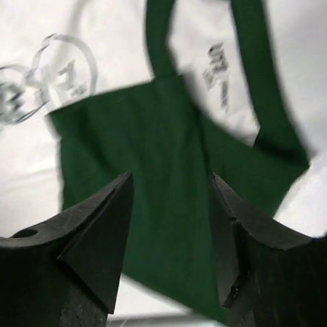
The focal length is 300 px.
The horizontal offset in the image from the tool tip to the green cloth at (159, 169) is 1.4 cm left.
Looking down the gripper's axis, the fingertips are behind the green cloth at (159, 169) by 7.7 cm.
